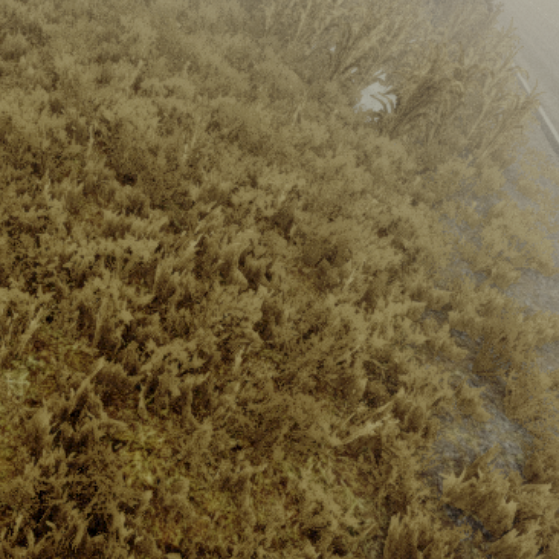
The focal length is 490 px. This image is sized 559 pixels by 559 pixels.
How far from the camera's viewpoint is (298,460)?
12.6ft

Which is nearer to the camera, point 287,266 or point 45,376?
point 45,376

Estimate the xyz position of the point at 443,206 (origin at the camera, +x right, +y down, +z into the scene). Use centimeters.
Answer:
(238, -111, 745)

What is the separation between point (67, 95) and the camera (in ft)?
16.1

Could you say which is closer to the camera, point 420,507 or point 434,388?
point 420,507

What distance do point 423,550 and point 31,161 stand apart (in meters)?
4.33

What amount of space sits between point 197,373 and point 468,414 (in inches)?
99.8

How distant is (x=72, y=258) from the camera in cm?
378

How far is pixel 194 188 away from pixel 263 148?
1.51 metres

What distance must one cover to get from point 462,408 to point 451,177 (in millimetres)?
4359

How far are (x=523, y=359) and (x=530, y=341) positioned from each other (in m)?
1.00

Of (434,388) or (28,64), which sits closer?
(434,388)

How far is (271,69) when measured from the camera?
7693mm

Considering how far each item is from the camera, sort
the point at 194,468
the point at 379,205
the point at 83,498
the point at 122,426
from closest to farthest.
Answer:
the point at 83,498 → the point at 122,426 → the point at 194,468 → the point at 379,205

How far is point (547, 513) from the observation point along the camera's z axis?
13.0 ft

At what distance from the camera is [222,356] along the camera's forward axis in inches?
162

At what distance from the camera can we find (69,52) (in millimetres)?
5565

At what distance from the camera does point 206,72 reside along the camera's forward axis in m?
7.51

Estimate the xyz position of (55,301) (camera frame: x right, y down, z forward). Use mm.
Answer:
(-1765, 166, 3705)

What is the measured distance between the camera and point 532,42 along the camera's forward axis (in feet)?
92.4

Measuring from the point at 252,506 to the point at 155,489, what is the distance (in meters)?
0.67

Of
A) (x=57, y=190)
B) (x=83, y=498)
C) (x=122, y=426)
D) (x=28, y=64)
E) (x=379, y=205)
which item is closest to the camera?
(x=83, y=498)

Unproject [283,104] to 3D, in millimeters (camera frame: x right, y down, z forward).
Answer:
(42, -2820, 7603)
